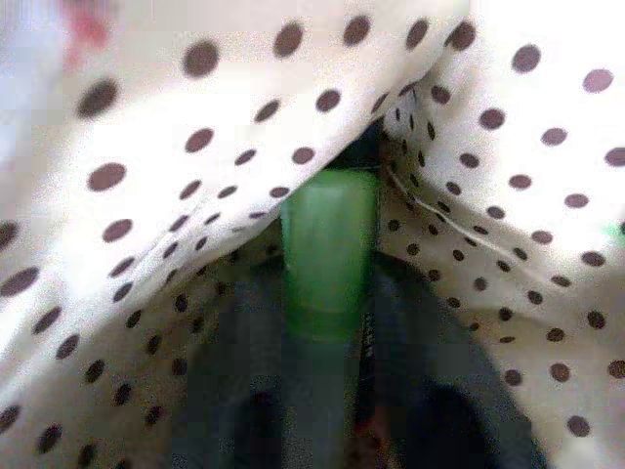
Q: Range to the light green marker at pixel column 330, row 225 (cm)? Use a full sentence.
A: From where the picture was taken, the light green marker at pixel column 330, row 225 is about 8.2 cm away.
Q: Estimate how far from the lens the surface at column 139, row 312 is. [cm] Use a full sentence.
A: The surface at column 139, row 312 appears at a camera distance of 8.2 cm.
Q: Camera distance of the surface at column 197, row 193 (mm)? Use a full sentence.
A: Seen from the camera, the surface at column 197, row 193 lies at a depth of 66 mm.
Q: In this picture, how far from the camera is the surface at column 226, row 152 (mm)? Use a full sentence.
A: The range from the camera to the surface at column 226, row 152 is 63 mm.
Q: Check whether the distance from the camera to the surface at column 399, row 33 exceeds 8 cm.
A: no
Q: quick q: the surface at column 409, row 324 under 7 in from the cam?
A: yes
